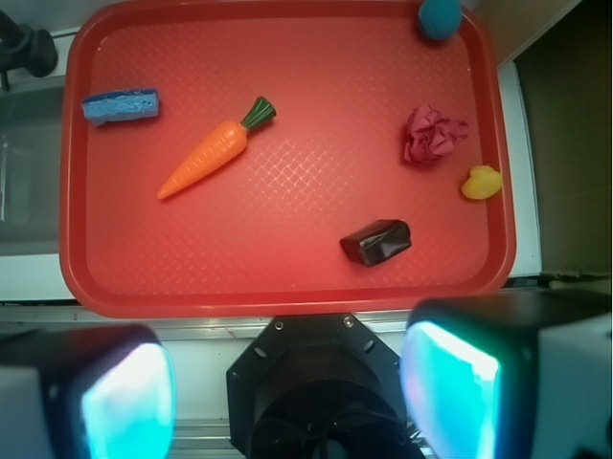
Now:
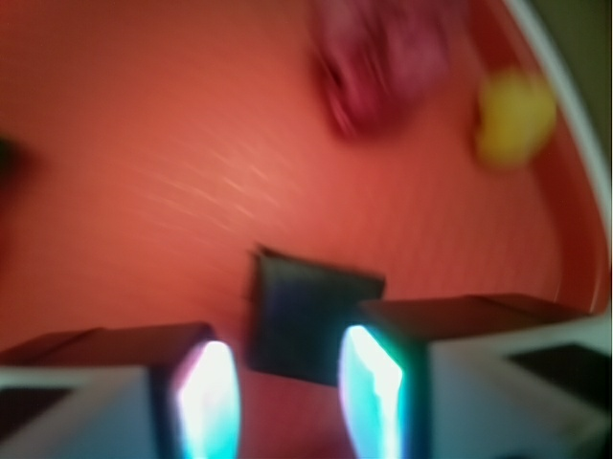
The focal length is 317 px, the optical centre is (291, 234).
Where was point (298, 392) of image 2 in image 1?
[342, 264]
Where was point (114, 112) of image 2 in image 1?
[311, 117]
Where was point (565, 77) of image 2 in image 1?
[530, 175]
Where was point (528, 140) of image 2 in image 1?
[484, 194]
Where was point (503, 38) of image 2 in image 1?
[494, 146]
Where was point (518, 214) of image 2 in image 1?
[472, 229]
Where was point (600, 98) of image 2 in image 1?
[544, 191]
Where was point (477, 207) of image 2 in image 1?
[452, 218]
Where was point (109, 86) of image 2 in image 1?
[313, 105]
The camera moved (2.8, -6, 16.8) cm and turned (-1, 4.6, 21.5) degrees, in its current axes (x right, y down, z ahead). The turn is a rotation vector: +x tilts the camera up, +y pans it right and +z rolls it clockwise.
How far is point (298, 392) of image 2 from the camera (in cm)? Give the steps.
Same point in image 1: (342, 264)
Lens distortion: small
Corrected for the turn = (342, 264) rotated by (1, -4.6, -21.5) degrees = (323, 242)
Shift in y = 242 - 392 = -150 px
Pixels from centre = 242 - 234 = 8 px
Depth = (focal length · move down - pixels from centre · move ahead) / shift = (317 · (-6) - 8 · 16.8) / (-150) = (-1902 - 134.4) / (-150) = -2036.4 / (-150) = 13.6 cm
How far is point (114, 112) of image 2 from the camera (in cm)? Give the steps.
Same point in image 1: (311, 117)
Lens distortion: too large to triangulate
Estimated depth ≈ 13.1 cm
